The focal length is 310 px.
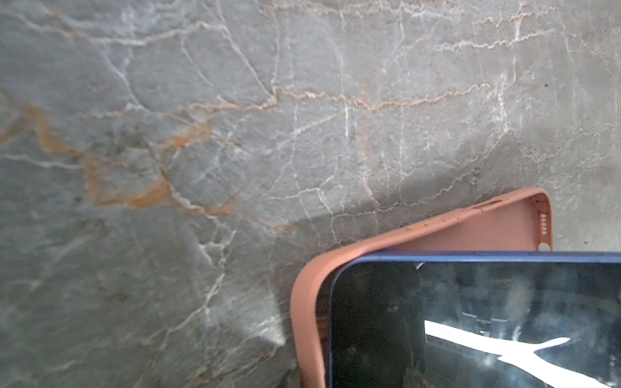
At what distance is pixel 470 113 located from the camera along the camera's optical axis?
131mm

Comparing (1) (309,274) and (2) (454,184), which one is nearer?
(1) (309,274)

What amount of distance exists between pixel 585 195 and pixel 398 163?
169 mm

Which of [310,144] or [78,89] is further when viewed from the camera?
[310,144]

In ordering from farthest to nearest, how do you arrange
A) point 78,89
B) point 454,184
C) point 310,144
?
point 454,184 > point 310,144 > point 78,89

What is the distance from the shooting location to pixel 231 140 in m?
0.089

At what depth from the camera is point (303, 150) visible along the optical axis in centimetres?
9.8

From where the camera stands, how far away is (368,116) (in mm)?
108

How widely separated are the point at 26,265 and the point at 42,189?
15 mm

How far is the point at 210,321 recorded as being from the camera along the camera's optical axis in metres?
0.088

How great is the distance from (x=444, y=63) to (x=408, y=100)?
0.026m

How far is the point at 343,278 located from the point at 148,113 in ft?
0.212

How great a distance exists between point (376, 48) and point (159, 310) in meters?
0.102

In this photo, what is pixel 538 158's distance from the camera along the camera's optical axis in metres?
0.156

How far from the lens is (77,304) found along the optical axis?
0.077 m

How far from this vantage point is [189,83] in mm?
85

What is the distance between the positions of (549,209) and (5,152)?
0.686ft

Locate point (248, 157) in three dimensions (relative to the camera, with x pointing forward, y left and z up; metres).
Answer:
(0.091, 0.017, 0.010)

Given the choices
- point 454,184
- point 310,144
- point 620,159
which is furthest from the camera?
point 620,159

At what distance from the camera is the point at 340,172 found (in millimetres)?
104

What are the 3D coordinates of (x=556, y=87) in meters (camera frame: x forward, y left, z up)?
(0.162, -0.144, 0.058)

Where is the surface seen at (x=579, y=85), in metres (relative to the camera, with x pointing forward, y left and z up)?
(0.174, -0.171, 0.065)
